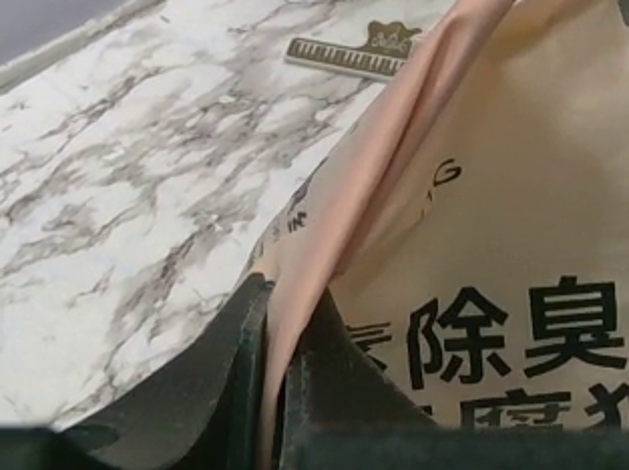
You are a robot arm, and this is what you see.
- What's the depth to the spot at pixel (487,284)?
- 165 mm
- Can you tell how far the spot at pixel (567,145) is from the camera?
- 155 mm
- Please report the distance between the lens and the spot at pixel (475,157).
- 154 mm
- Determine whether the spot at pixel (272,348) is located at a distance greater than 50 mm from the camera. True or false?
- true
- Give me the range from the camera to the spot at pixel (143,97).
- 563 mm
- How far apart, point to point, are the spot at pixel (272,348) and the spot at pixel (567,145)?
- 82 mm
